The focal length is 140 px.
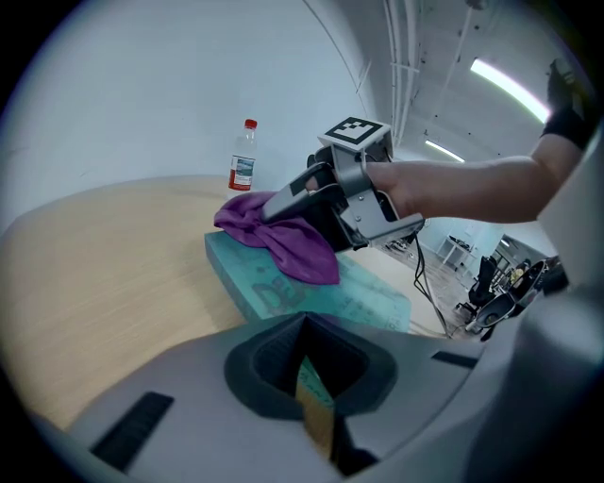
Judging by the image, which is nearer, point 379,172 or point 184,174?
point 379,172

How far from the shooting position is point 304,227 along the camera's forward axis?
0.172m

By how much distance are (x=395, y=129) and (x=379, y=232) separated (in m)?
4.361

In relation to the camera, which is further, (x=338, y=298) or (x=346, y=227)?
(x=346, y=227)

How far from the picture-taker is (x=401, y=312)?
0.141m

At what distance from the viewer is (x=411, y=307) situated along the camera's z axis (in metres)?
0.153

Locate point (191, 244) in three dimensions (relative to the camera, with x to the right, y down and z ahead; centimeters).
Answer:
(-17.4, 0.3, 18.9)

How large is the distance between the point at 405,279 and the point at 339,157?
31.3 centimetres

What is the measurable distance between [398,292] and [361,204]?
0.470 feet

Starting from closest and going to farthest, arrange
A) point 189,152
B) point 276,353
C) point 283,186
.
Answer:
1. point 276,353
2. point 189,152
3. point 283,186

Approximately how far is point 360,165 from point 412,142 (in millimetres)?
5204

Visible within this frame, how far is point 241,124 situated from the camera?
0.617 metres

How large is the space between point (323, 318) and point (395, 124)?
4200mm

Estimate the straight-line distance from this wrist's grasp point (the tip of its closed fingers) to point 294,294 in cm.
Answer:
2.8

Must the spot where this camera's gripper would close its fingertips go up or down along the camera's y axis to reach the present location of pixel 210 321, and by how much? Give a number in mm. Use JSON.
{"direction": "down", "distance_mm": 22}

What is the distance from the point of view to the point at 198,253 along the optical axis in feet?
0.595

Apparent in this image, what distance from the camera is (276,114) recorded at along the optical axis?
75.6 centimetres

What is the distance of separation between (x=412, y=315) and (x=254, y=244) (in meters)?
0.284

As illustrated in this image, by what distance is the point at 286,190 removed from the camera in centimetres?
16.2

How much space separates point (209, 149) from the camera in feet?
1.859

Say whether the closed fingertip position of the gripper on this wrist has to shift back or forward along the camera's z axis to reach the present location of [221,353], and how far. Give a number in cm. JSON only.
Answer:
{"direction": "back", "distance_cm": 6.1}

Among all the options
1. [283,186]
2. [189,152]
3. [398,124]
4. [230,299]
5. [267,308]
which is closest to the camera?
[267,308]

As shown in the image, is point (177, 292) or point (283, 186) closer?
point (177, 292)

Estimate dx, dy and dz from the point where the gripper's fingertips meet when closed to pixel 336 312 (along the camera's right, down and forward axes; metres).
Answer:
(0.024, 0.013, 0.016)

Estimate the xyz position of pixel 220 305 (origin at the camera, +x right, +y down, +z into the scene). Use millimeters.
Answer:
(-86, 66, 131)

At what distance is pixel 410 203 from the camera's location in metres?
0.123

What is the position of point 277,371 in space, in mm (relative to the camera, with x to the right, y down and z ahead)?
(-14, 71, 62)
